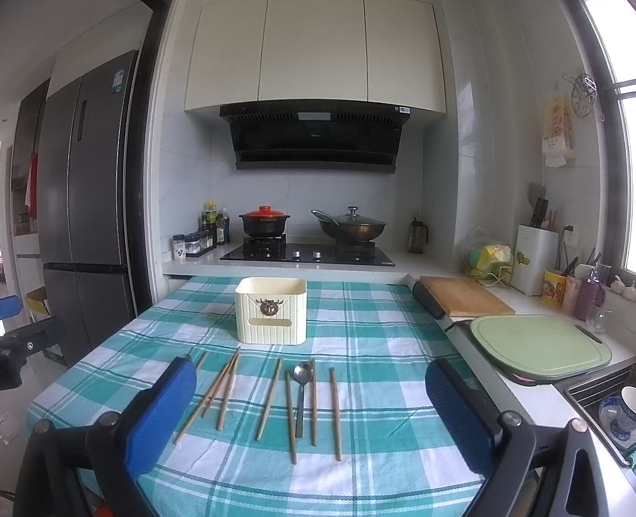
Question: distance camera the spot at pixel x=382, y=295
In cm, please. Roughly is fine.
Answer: 96 cm

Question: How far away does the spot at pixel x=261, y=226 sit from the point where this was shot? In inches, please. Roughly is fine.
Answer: 51 in

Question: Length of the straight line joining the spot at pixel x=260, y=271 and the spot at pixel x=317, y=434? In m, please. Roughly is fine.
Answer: 0.78 m

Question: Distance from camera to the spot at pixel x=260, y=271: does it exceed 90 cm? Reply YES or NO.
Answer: YES

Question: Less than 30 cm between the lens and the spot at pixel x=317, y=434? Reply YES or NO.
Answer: NO

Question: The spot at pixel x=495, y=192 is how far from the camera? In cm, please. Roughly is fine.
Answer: 103 cm

